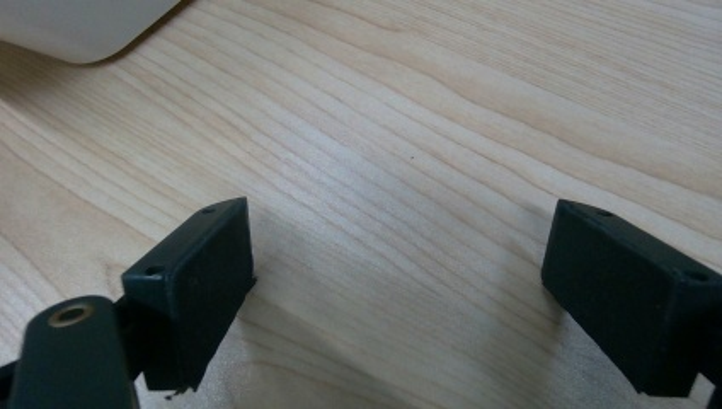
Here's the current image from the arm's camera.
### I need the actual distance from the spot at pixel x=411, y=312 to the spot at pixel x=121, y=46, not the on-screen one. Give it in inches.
~5.6 in

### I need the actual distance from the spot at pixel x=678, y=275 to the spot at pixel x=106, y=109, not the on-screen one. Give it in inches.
~6.4 in

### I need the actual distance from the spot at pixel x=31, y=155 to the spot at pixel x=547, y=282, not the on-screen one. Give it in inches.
~6.4 in

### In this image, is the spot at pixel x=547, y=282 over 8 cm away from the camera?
Yes.

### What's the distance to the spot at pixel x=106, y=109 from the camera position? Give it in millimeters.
It's about 130 mm away.

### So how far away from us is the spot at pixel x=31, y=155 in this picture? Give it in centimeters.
The depth is 12.1 cm.

